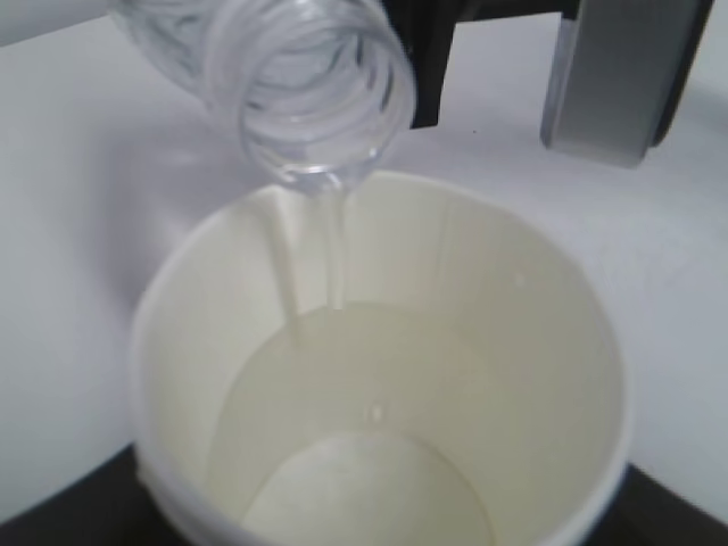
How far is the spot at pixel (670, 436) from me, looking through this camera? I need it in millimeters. About 199 millimeters.
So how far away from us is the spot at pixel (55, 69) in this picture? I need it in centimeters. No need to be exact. About 35 centimeters.
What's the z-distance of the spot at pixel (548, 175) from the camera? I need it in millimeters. About 302 millimeters.
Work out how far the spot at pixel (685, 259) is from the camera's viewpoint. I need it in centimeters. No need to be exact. About 26 centimeters.
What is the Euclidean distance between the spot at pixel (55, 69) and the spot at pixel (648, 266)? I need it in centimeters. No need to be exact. About 35 centimeters.
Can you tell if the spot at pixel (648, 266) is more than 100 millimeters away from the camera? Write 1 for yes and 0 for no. 1
